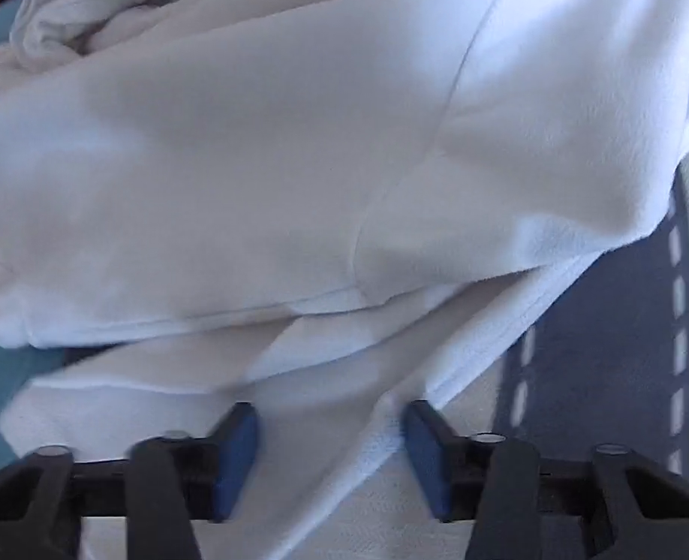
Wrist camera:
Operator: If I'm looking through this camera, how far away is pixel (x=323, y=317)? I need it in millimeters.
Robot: approximately 142 millimeters
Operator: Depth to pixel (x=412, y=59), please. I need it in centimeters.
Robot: approximately 16.5 centimeters
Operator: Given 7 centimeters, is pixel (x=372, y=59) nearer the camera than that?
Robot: nope
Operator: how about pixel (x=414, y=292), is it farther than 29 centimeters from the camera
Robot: nope
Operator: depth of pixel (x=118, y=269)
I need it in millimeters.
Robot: approximately 162 millimeters
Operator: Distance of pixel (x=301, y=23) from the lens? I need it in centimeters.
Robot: approximately 16.2 centimeters
